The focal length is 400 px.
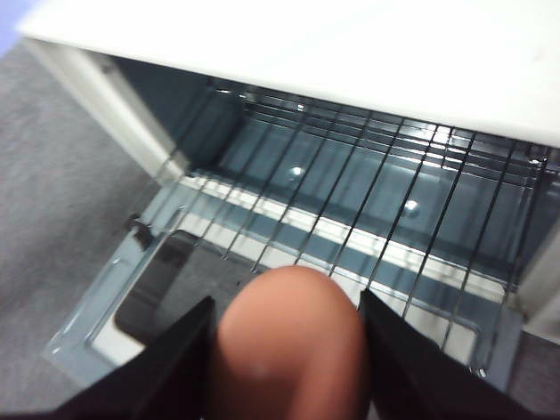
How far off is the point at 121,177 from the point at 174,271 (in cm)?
13.9

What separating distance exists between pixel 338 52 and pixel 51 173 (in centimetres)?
42.5

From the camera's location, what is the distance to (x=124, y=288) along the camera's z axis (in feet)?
1.177

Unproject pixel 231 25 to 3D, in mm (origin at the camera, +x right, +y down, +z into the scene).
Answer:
(-20, -77, 168)

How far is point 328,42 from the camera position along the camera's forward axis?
0.147 m

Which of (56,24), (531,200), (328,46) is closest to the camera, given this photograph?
(328,46)

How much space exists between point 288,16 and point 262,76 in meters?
0.032

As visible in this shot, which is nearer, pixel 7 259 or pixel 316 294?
pixel 316 294

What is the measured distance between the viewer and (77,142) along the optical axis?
0.477m

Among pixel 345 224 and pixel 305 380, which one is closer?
pixel 305 380

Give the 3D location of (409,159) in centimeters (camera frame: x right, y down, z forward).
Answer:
(10.7, -4.2, 33.3)

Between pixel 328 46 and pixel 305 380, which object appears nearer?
pixel 305 380

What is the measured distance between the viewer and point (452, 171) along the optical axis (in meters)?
0.318

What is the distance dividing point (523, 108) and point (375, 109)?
43 mm

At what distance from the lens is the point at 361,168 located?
13.49 inches

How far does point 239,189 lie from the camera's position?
1.093 ft

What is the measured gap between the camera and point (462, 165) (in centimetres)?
31.2

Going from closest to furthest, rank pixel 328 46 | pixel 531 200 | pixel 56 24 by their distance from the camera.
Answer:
pixel 328 46 < pixel 56 24 < pixel 531 200

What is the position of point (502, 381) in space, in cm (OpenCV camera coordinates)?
(13.9, 10.7, 25.0)

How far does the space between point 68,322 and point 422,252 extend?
0.303m

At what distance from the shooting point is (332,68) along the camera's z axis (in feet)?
0.459

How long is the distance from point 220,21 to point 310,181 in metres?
0.194

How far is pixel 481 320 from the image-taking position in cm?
26.8
